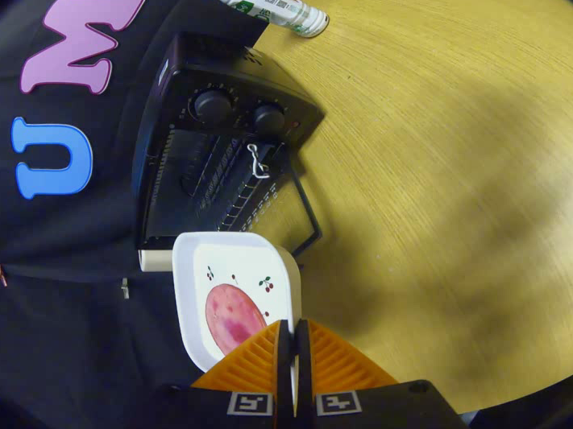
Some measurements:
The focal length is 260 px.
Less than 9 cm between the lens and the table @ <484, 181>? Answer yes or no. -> No
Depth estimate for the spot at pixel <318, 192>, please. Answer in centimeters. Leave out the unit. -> 33.5
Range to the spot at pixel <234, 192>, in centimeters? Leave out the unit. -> 37.3
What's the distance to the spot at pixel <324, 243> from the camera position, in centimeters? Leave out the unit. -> 33.2
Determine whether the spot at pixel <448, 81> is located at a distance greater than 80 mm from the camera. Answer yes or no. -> Yes
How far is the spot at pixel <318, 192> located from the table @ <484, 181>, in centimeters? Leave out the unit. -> 20.3
